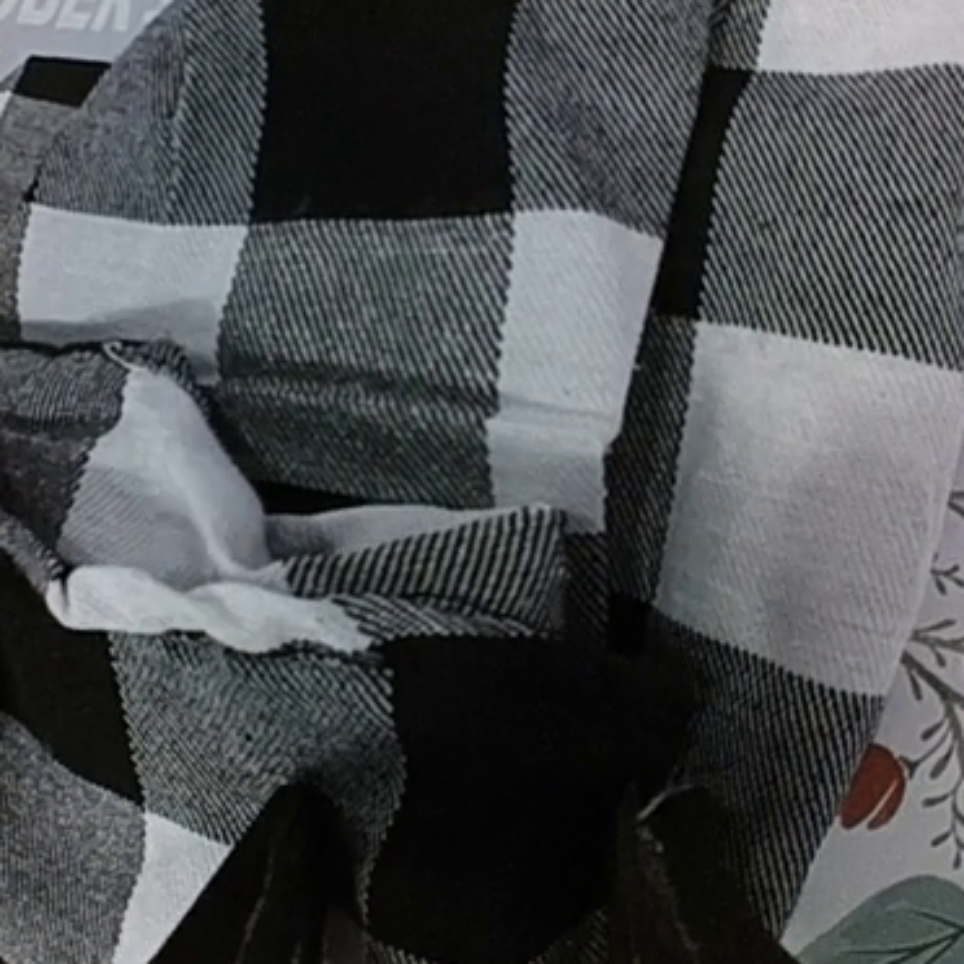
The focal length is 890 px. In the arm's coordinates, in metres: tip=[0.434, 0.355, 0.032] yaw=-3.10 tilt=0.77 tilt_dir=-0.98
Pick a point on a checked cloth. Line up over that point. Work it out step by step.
Checked cloth: at (436, 200)
Where the gripper would land: (462, 818)
Error right in the picture: about 0.000 m
Error up in the picture: about 0.073 m
Picture right, in the arm's axes = (cos(yaw), sin(yaw)) = (cos(-3.10), sin(-3.10)) = (-0.999, -0.042)
Picture up, in the arm's axes = (-sin(yaw), cos(yaw)) = (0.042, -0.999)
Move = error right * picture right + error up * picture up = 0.000 * (-0.999, -0.042) + 0.073 * (0.042, -0.999) = (0.003, -0.073) m
Goal = tip + move = (0.434, 0.355) + (0.003, -0.073) = (0.437, 0.282) m
Distance to move = sqrt(0.003^2 + (-0.073)^2) = 0.073 m
Lined up before the move (within 0.02 m)? 0.073 >= 0.02, so no
